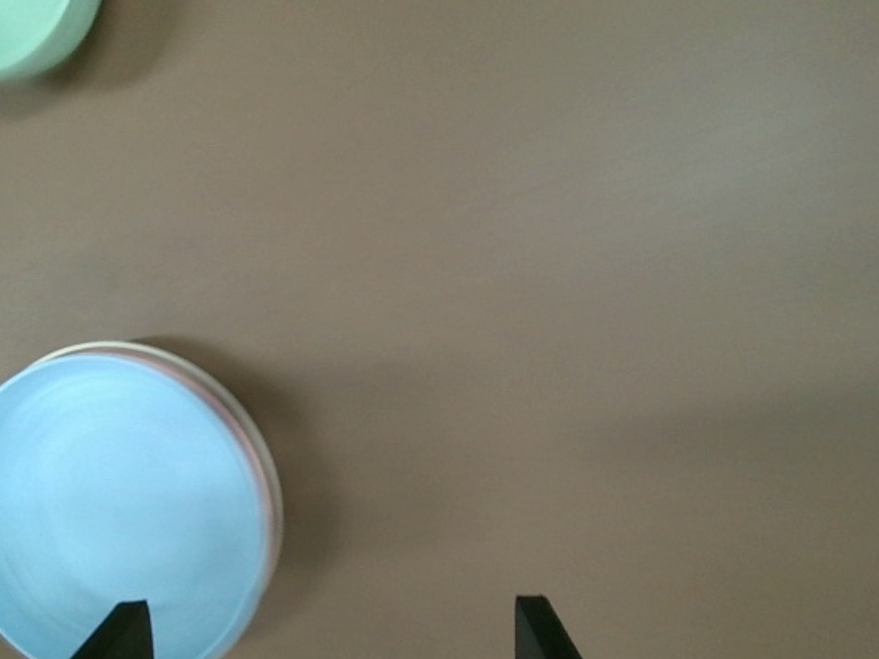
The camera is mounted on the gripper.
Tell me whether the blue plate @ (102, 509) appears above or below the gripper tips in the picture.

above

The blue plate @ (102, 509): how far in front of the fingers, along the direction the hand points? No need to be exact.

approx. 19 centimeters

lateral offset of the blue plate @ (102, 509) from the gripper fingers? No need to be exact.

15 centimeters to the left

